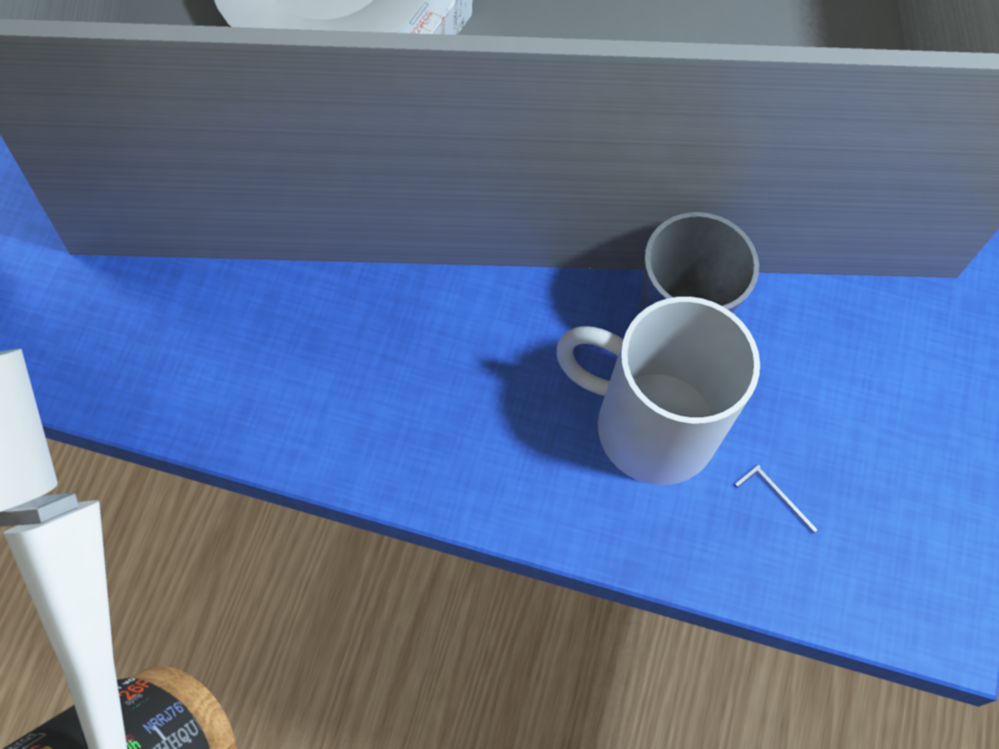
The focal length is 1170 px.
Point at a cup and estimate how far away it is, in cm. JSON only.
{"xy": [699, 261], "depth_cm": 74.5}
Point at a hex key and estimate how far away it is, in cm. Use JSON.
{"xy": [777, 492], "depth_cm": 72.9}
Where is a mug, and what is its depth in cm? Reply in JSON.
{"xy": [675, 374], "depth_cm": 75.3}
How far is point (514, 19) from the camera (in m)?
0.870
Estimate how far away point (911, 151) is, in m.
0.664
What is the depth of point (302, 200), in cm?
71.4
